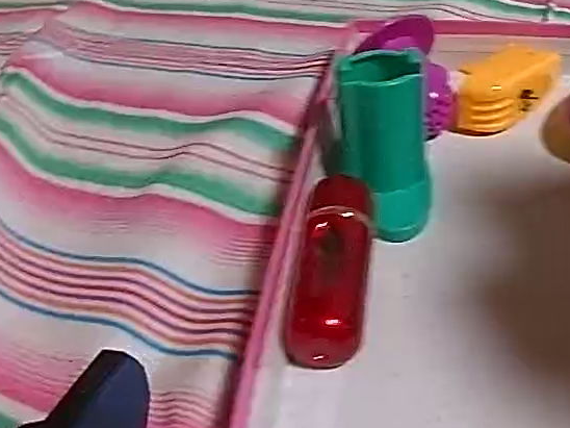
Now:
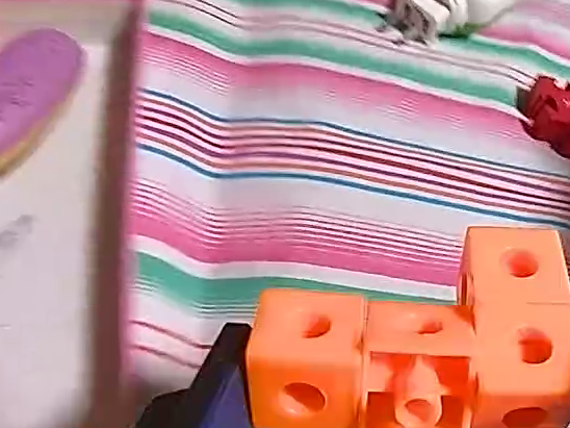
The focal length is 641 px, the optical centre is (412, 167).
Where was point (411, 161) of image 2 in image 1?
out of view
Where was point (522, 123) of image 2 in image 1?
out of view
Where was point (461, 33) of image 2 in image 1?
out of view
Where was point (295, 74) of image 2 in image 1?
out of view
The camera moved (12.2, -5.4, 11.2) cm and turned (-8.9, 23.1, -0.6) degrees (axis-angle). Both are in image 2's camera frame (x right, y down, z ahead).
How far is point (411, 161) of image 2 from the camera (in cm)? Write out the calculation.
Same point in image 1: out of view, so can't triangulate
Depth by eye: about 26.6 cm
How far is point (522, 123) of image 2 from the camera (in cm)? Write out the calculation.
Same point in image 1: out of view, so can't triangulate
Depth by eye: about 31.9 cm
